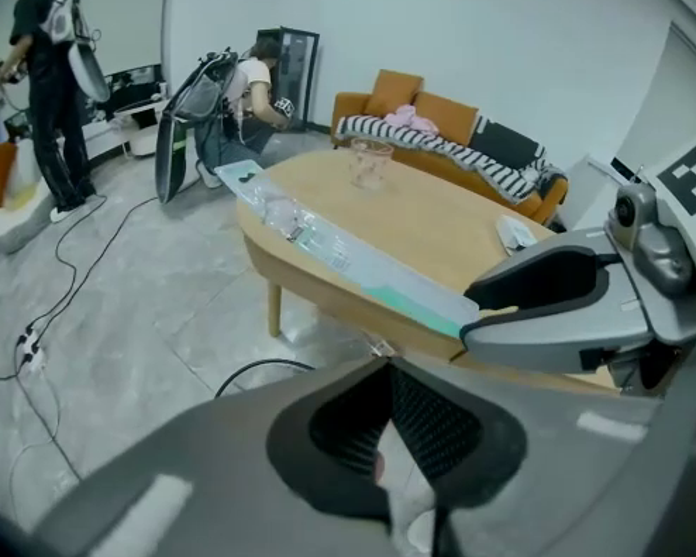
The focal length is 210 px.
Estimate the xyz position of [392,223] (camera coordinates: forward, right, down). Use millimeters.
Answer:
(363, 77, -97)

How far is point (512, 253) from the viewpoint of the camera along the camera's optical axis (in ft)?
1.109

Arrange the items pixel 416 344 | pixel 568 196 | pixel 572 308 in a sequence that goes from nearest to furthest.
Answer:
pixel 572 308, pixel 416 344, pixel 568 196

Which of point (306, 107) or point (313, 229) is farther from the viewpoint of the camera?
point (306, 107)

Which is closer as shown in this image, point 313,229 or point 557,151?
point 313,229

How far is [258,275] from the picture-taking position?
31.89 inches

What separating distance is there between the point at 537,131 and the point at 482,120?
0.484 metres

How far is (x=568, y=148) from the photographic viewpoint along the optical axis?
3.216 feet

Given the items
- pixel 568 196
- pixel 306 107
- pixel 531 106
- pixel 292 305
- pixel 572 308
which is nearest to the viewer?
pixel 572 308

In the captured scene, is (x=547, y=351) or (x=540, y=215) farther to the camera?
(x=540, y=215)

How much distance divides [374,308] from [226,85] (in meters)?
1.186

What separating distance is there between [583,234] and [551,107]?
6.681 feet

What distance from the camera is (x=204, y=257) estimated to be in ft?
2.732

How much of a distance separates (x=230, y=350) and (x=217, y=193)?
94.4cm

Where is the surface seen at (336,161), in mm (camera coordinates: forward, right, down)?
(509, -39, -300)

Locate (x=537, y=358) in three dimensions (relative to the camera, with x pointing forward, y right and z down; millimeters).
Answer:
(82, 94, 45)

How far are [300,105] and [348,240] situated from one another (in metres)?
2.550

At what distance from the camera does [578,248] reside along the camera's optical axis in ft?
0.293

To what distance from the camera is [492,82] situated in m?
1.017

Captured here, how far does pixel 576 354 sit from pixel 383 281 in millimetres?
117

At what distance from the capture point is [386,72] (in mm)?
1299

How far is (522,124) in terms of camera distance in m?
1.100

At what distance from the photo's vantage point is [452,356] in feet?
0.927
